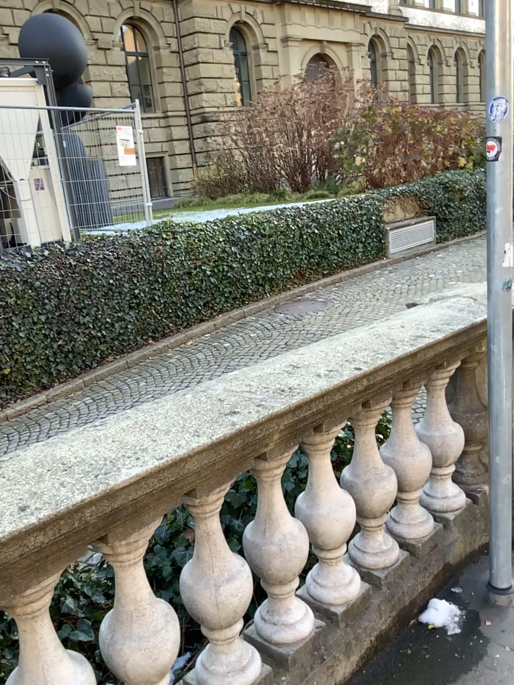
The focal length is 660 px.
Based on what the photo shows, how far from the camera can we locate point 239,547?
2.31 m

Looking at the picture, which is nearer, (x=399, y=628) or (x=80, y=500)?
(x=80, y=500)

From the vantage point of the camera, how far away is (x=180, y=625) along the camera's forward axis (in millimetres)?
1941

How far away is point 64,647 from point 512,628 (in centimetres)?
154

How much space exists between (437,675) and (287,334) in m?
1.22

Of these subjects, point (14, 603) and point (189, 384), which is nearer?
point (14, 603)

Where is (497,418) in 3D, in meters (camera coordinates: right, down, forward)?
(0.81, 0.26, 2.26)

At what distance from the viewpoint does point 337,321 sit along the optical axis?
246cm

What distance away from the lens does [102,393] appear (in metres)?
1.81

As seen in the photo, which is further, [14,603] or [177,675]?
[177,675]

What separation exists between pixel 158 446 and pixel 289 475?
50.2 inches

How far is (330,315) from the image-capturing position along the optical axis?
2.59m

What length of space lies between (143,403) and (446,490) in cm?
147

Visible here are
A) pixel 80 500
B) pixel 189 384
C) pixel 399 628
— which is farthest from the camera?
pixel 399 628

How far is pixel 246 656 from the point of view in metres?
1.84

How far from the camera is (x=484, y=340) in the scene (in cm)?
233

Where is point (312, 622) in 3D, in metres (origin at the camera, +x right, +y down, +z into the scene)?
(0.17, 0.85, 2.01)

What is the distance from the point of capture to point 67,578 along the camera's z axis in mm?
2484

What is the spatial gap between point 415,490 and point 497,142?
1275 mm

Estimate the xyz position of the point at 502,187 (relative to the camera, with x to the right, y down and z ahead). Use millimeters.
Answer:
(754, -477, 2053)

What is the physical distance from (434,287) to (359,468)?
3.81ft

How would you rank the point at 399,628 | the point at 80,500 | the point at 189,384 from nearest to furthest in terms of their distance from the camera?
the point at 80,500 < the point at 189,384 < the point at 399,628

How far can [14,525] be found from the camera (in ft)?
3.72
